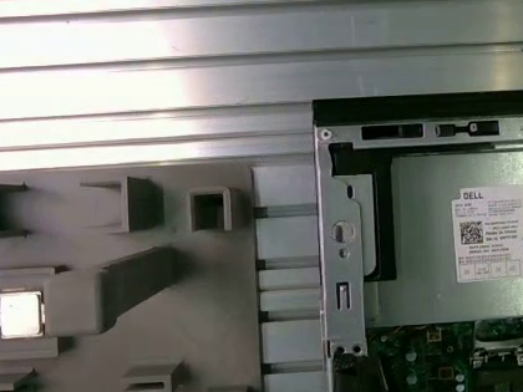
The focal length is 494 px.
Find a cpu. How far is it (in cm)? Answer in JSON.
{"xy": [22, 313], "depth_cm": 35.3}
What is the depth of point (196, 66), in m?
0.383
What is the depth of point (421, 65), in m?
0.387
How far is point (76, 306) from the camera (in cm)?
23.0
